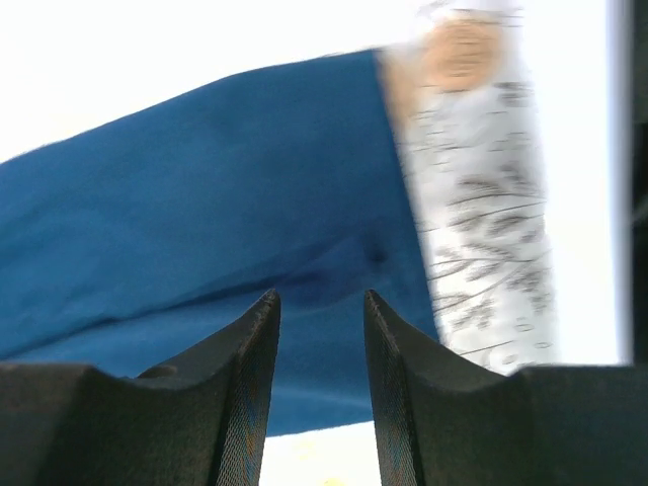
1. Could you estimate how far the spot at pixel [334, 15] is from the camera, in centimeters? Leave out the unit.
15.8
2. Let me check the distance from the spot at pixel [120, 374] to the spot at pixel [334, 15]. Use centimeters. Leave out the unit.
22.3
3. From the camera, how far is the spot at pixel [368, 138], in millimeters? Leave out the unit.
175
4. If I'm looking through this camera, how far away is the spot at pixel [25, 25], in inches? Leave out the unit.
6.7
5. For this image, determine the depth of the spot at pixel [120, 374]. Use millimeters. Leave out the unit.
234
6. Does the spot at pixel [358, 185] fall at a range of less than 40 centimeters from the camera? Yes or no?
yes
